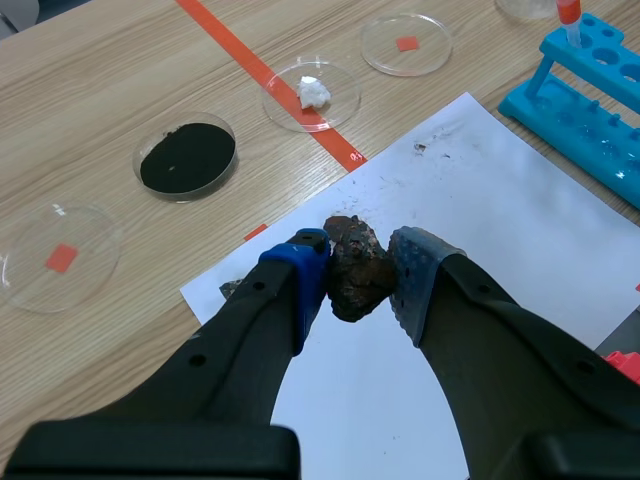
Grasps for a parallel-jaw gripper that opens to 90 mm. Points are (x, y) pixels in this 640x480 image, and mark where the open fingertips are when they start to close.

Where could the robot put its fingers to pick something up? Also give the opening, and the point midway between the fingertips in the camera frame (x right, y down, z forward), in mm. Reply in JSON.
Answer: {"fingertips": [[283, 93], [344, 100]], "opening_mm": 57, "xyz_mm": [-9, -138, 360]}

